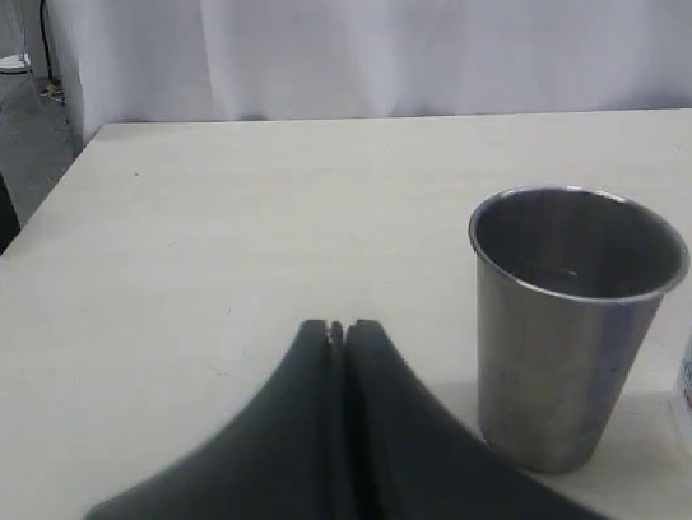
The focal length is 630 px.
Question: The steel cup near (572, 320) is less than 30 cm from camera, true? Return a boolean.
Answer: True

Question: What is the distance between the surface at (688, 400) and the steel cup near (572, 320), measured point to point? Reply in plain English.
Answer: Straight line: 11.9 cm.

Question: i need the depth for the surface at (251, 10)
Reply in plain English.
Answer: The surface at (251, 10) sits about 60.7 cm away.

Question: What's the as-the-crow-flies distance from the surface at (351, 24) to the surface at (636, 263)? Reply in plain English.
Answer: Around 42.8 cm, point to point.

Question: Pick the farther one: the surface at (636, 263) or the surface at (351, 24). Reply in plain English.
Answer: The surface at (351, 24) is the farther one.

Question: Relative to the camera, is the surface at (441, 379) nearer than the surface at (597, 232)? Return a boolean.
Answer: False

